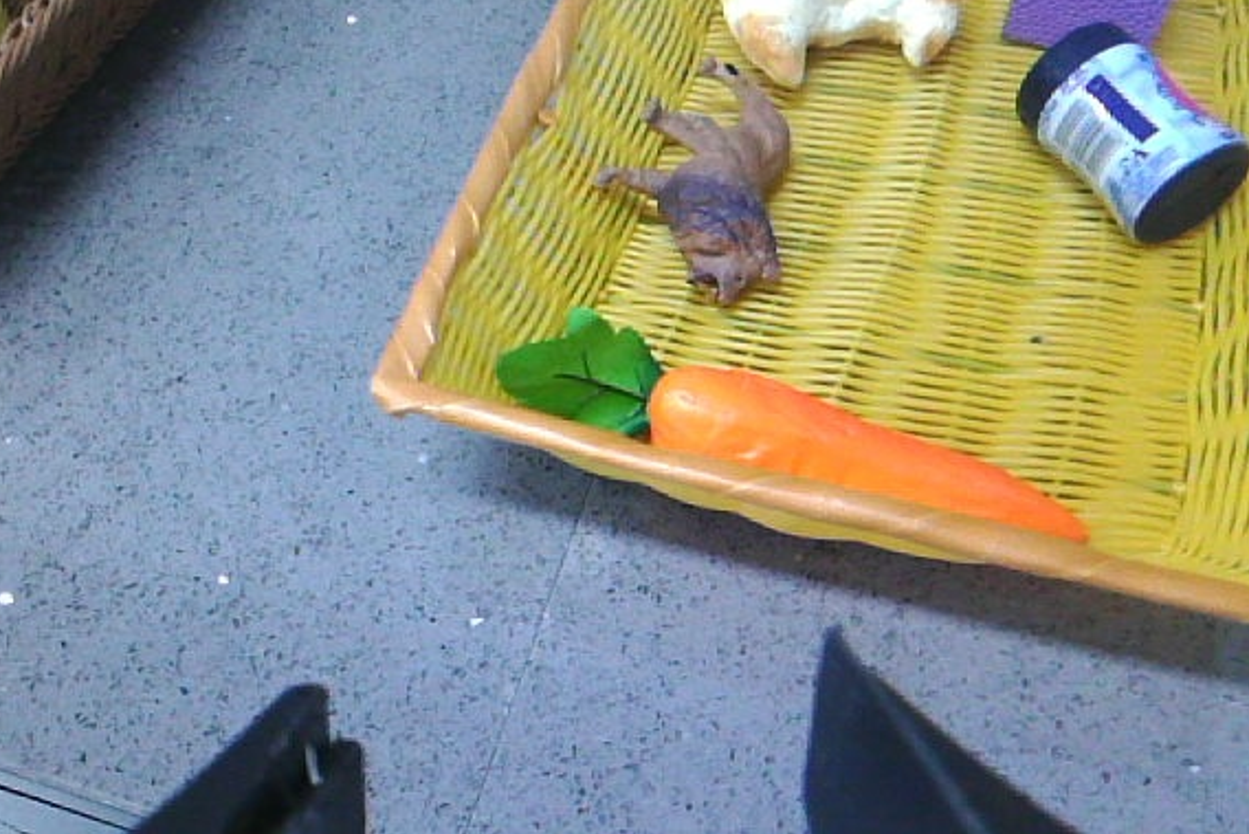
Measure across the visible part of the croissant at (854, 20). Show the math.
Actual size: about 9.5 cm
Endpoints: (726, 20), (957, 20)
Size in the image = 957 - 726 = 231 px
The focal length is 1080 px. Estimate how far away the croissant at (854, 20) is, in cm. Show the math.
Distance from the camera = focal length * actual size / size in the image = 1080 * 9.5 / 231 = 44.4 cm
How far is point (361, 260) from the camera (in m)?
0.443
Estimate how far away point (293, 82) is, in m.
0.503
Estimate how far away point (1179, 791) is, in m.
0.315
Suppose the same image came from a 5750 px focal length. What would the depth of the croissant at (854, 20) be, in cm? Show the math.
Distance from the camera = focal length * actual size / size in the image = 5750 * 9.5 / 231 = 236.5 cm
